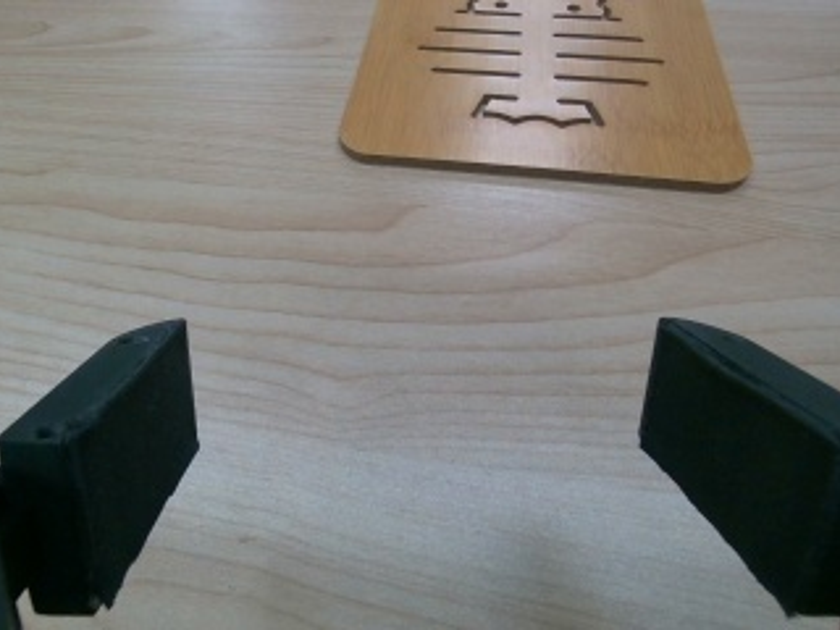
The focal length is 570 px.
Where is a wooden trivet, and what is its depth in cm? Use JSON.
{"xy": [544, 82], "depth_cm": 21.7}
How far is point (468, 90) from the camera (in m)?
0.22
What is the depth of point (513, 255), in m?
0.17
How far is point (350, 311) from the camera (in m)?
0.17
